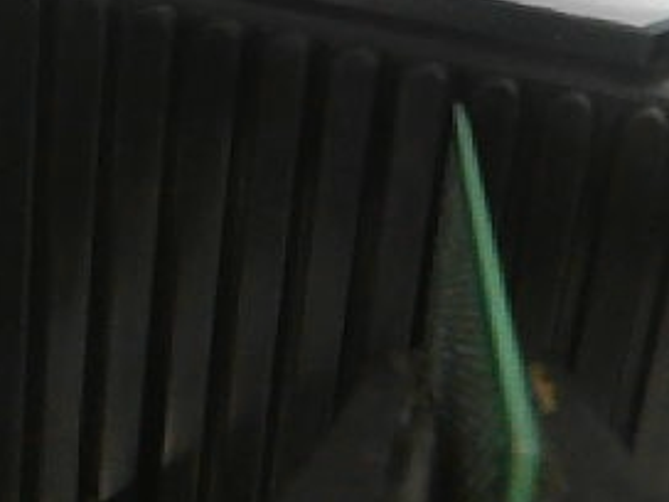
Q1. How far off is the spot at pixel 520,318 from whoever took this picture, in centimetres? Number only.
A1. 15.7

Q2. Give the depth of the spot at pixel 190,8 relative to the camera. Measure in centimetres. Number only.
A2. 16.0

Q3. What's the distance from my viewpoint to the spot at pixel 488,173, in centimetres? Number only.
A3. 15.2

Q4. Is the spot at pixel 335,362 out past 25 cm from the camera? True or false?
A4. false

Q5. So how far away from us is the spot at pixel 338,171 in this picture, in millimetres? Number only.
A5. 159

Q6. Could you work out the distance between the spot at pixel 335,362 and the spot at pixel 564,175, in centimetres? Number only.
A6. 4.2

